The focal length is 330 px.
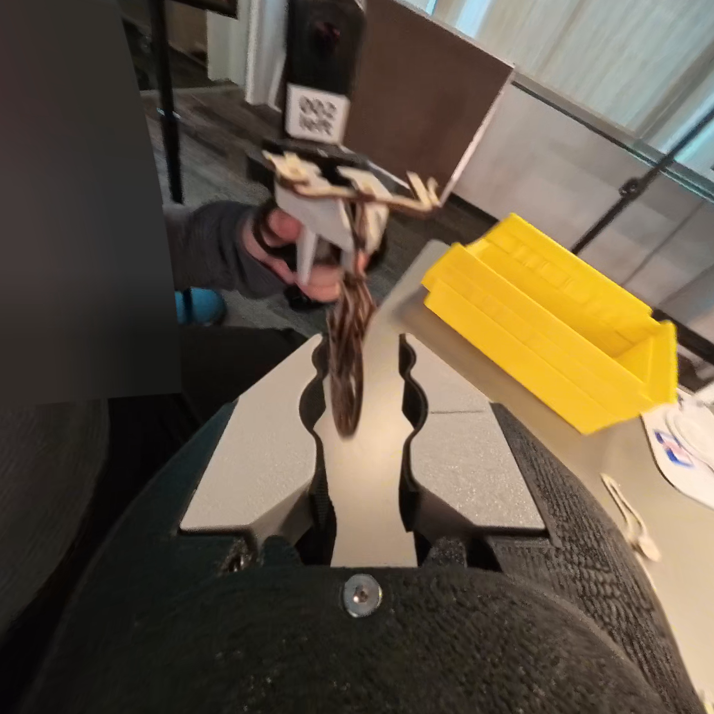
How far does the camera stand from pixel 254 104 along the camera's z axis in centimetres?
258.0

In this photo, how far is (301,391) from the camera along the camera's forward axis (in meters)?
0.10

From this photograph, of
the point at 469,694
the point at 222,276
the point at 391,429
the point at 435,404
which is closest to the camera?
the point at 469,694

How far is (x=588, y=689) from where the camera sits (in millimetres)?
39

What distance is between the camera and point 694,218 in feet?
6.73

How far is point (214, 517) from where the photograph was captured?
0.07 m

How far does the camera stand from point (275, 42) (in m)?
2.42

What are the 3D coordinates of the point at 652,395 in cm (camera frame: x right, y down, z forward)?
(32.4, 4.4, 35.3)

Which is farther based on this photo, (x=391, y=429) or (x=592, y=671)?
(x=391, y=429)

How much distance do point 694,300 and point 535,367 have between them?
2.69 meters

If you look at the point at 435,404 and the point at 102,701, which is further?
the point at 435,404

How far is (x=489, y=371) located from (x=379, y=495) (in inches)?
9.21

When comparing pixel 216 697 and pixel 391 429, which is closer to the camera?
pixel 216 697

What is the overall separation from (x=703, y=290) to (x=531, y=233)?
255.8 centimetres

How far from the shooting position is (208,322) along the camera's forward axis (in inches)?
45.69

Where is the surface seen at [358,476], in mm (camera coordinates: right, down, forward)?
(1, 103, 279)

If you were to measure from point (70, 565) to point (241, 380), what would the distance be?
21.4 cm

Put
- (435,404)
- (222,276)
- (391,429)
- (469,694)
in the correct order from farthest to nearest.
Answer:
1. (391,429)
2. (222,276)
3. (435,404)
4. (469,694)

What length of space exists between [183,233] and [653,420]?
0.64 metres

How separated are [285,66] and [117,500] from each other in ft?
1.10

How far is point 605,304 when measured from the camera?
0.48m

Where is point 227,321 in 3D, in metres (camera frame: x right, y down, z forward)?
(-0.479, -0.125, 1.235)

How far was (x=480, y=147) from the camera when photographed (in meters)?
2.36
